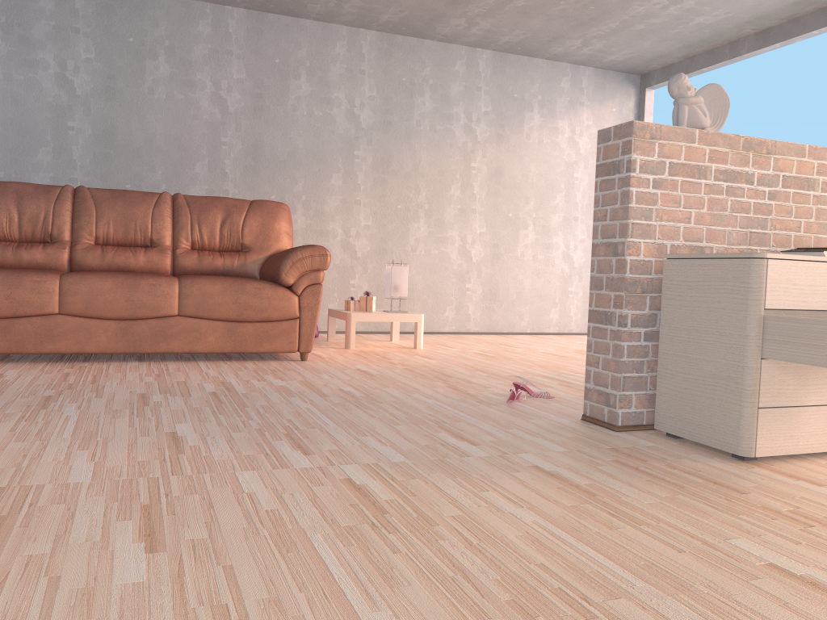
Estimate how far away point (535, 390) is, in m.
3.09
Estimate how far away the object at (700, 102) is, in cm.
260.8
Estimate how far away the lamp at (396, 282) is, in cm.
506.6
